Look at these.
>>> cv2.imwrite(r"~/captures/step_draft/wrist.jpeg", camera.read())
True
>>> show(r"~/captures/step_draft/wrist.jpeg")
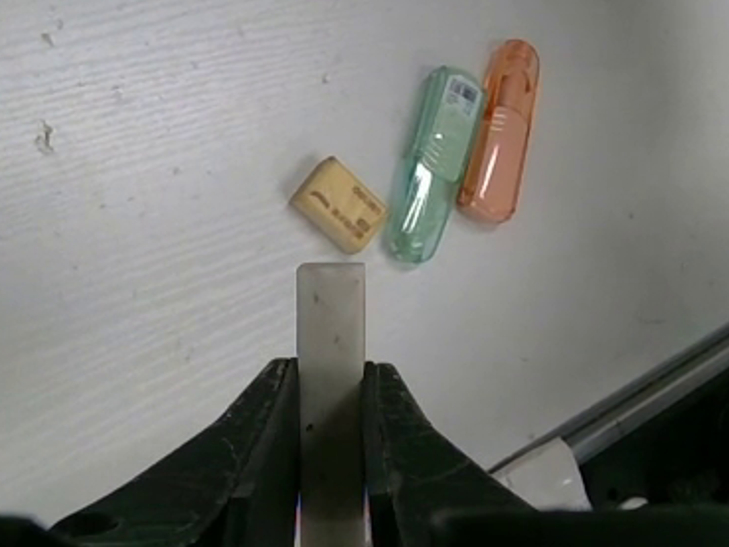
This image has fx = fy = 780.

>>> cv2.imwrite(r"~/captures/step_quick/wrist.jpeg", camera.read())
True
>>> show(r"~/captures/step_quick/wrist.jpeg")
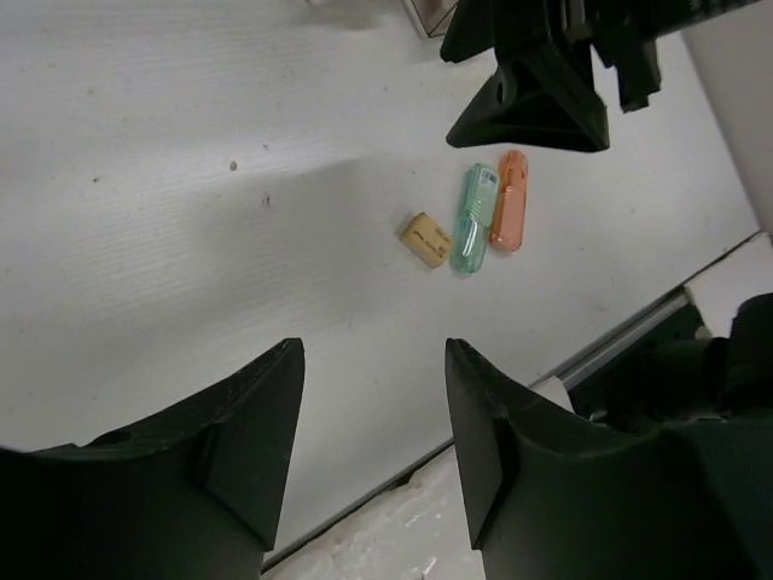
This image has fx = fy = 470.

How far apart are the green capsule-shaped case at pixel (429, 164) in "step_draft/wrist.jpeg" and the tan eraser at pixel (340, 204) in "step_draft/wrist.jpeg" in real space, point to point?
Approx. 4.5 centimeters.
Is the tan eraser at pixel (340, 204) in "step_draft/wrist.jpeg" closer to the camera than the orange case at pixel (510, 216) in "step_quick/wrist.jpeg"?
Yes.
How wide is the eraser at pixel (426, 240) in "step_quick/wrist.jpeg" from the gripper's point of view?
Approx. 2.5 centimeters.
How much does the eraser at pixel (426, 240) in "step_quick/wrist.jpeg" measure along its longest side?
Approx. 3.6 centimeters.
